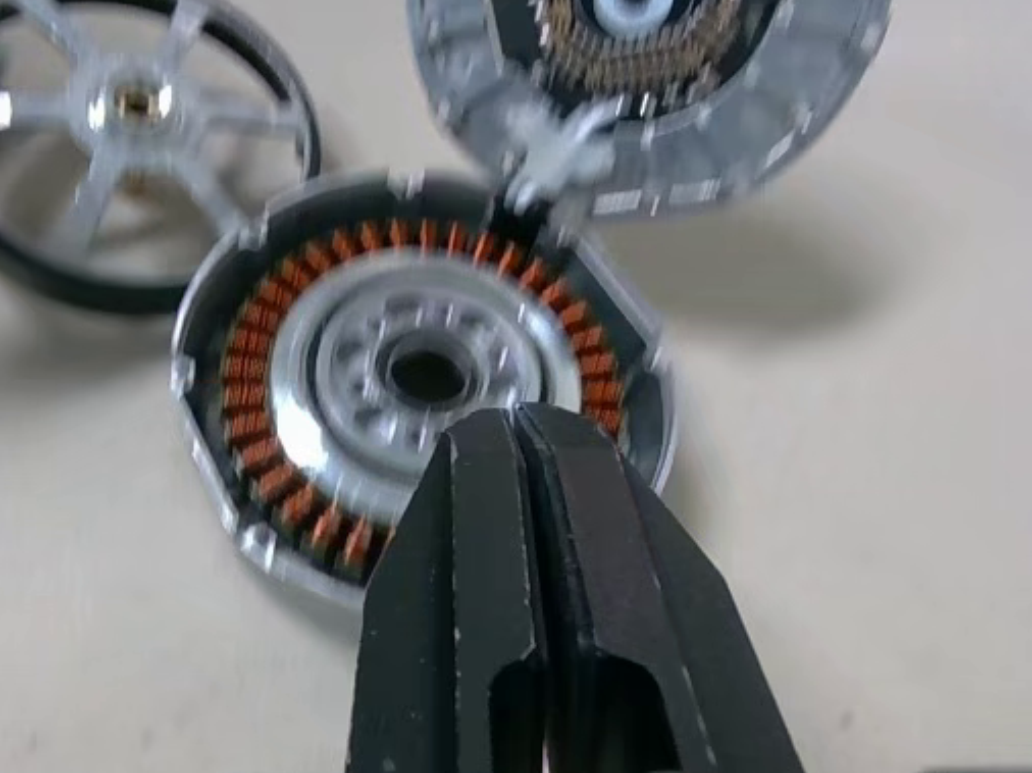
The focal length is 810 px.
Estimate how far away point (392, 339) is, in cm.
15.9
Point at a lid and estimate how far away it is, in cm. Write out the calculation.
Location: (653, 3)
Edge pixels: (413, 37), (882, 37)
Apparent size = 882 - 413 = 469 px
True size ≈ 9.2 cm
Depth = focal length × true size / apparent size = 810 × 9.2 / 469 = 15.9 cm
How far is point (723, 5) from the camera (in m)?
0.159
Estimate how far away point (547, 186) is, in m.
0.172
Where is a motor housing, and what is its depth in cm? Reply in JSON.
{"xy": [429, 368], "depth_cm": 15.8}
